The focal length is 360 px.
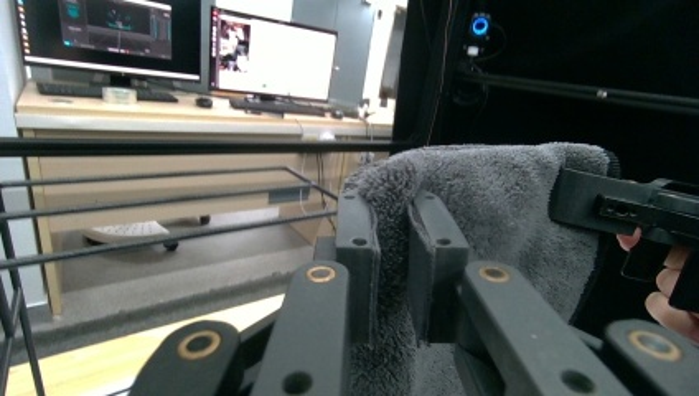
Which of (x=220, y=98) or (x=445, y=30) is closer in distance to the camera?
(x=445, y=30)

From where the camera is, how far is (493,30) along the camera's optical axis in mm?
1429

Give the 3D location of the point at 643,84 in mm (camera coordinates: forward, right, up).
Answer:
(1082, 896, 345)

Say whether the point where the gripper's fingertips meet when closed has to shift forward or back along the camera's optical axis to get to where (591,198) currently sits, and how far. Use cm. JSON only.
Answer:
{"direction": "forward", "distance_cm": 4.2}

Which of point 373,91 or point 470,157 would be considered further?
point 373,91

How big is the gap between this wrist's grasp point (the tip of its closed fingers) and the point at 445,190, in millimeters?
26

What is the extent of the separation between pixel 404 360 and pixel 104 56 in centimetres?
174.9

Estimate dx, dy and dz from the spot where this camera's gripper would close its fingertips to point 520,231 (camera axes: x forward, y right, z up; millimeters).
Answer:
(37, 62, -7)

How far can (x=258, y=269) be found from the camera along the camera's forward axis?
5.750 feet

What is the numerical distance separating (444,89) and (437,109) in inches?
3.41

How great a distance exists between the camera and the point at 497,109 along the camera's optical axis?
1.470 metres

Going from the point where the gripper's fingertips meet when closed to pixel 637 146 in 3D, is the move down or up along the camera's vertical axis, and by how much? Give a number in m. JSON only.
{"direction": "up", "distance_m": 0.169}

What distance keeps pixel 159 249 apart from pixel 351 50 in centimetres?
425.8

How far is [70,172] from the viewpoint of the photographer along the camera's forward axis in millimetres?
1165

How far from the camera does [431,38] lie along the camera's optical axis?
1445mm

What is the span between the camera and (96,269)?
5.075ft

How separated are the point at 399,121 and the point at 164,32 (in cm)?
106.6

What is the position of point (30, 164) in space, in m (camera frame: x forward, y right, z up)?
(1.085, -0.977, 0.104)

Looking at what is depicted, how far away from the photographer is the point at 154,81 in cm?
158.7

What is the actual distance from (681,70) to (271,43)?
154.4 cm

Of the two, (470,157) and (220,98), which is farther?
(220,98)

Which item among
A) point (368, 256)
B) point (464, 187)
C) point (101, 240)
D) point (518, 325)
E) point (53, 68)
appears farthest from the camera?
point (101, 240)

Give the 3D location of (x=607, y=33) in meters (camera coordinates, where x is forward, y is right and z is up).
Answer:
(1.137, 0.825, 0.527)

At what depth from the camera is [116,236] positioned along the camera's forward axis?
1.632 m

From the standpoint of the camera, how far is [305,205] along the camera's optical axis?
5.911 ft

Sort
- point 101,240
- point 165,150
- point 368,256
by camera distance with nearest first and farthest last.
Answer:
point 368,256 < point 165,150 < point 101,240
